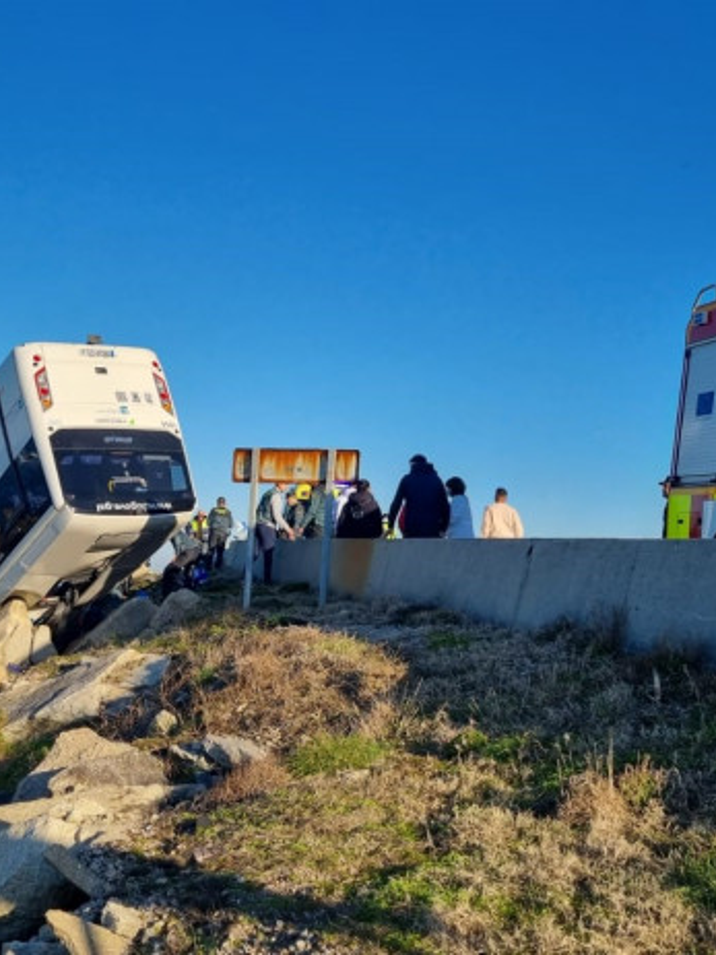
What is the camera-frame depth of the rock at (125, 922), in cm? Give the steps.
Edge pixels: (99, 911), (150, 927)
True size across the view ≈ 21.7 cm
Size in the image = √((150 − 99)² + (927 − 911)²) = 53 px
Focal length ≈ 1020 px
Distance = focal length × true size / size in the image = 1020 × 21.7 / 53 = 417.6 cm
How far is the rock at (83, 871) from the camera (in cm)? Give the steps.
Edge pixels: (51, 844), (106, 897)
True size across the view ≈ 35.7 cm
Size in the image = √((106 − 51)² + (897 − 844)²) = 76 px
Distance = focal length × true size / size in the image = 1020 × 35.7 / 76 = 479.1 cm
